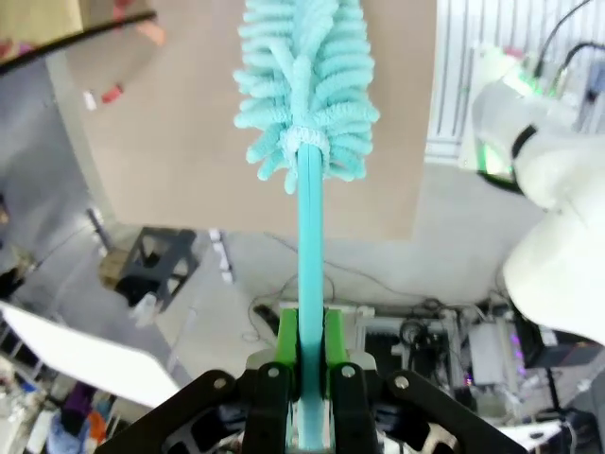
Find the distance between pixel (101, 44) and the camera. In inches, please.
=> 16.7
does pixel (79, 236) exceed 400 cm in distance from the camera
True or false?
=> False.
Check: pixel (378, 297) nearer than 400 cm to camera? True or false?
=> True.
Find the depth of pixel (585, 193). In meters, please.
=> 0.254
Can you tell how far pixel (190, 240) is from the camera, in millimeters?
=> 1876
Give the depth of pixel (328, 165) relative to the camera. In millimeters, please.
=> 143
